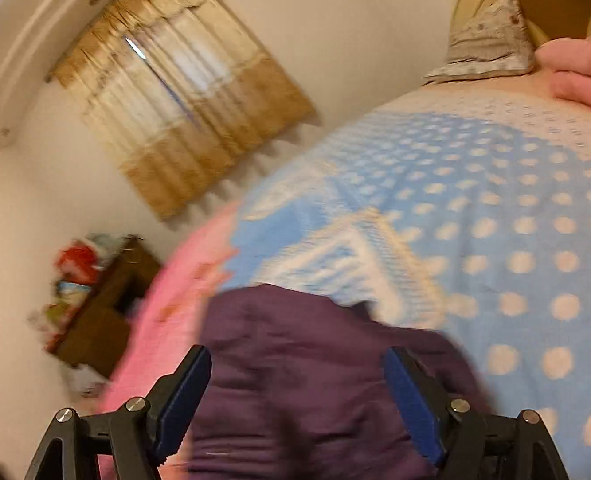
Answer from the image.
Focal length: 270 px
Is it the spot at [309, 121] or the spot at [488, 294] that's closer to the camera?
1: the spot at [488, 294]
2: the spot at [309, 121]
1
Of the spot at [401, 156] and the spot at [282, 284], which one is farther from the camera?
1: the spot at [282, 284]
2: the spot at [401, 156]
2
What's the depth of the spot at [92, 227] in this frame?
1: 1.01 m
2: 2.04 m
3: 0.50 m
2
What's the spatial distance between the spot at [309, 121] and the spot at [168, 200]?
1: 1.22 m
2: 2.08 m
1
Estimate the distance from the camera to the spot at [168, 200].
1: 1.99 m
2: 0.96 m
1
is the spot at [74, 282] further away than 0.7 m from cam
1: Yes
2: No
1
